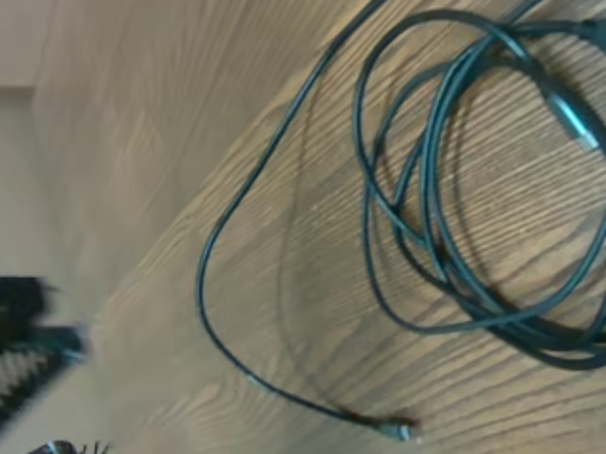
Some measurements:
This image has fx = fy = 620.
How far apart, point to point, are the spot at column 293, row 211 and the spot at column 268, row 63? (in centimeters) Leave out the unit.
10.3

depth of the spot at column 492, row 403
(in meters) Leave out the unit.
0.302

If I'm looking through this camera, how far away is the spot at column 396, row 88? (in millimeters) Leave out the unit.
331

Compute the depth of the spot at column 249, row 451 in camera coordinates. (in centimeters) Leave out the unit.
56.9

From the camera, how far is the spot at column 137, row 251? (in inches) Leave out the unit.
29.5

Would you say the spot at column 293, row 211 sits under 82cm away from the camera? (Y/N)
Y.

